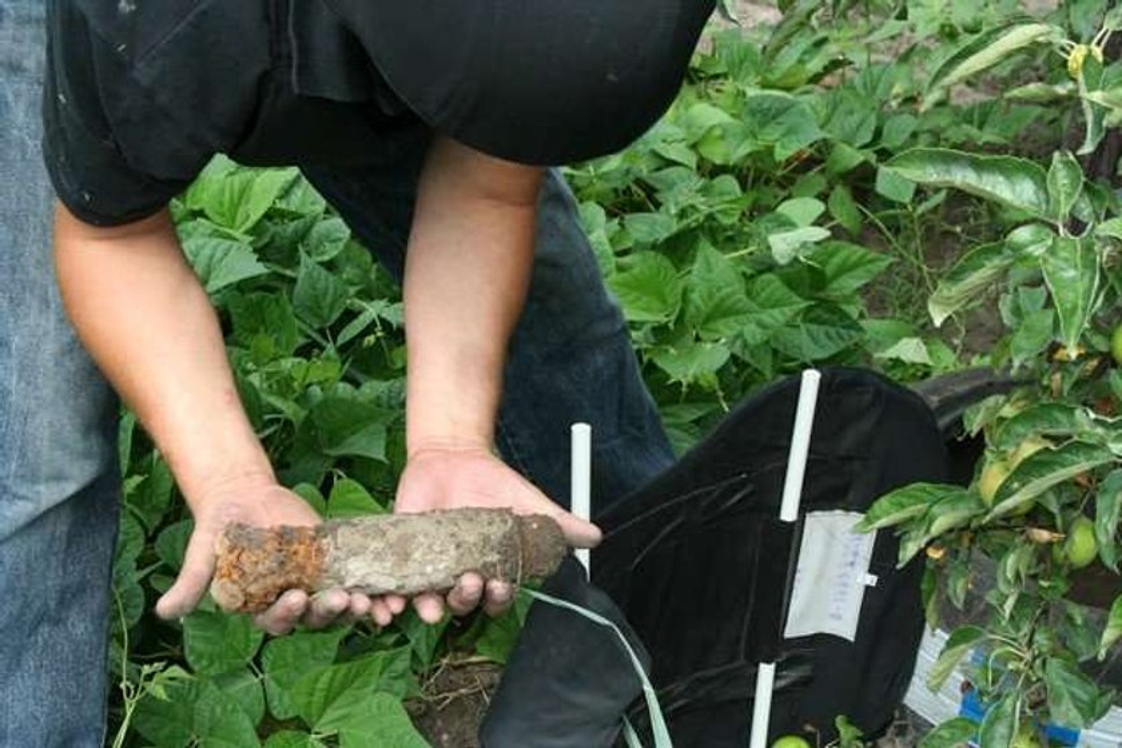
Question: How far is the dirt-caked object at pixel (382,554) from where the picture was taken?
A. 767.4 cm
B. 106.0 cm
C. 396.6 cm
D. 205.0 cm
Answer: D

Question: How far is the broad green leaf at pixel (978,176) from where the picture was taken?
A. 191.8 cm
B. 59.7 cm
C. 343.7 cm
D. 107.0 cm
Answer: A

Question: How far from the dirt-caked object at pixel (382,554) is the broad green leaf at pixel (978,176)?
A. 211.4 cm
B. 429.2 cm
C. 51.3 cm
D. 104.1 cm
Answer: C

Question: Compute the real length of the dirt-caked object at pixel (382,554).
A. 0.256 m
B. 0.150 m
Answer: A

